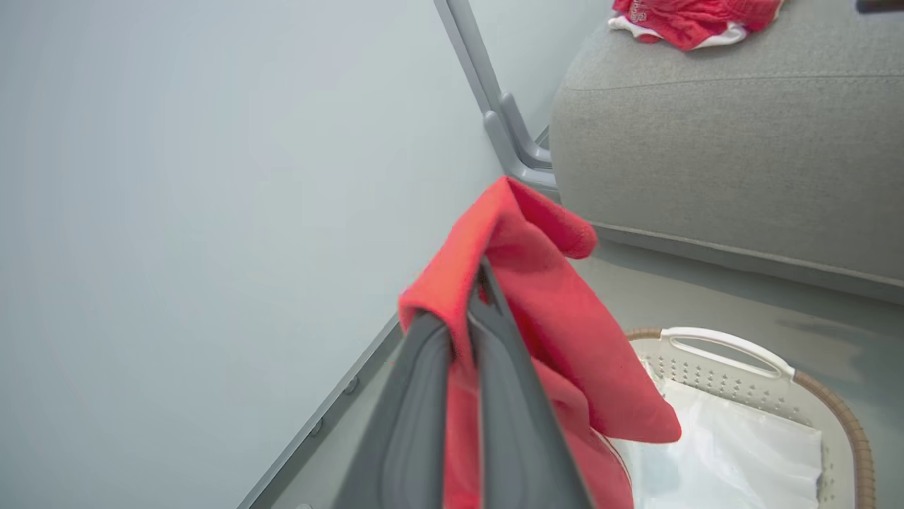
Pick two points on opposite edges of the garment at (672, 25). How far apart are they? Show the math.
Physical size ≈ 18.2 cm
Edges: (609, 25), (766, 25)
Size in the image = 766 - 609 = 157 px
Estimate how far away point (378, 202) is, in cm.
61.8
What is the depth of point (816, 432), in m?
0.302
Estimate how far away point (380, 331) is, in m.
0.696
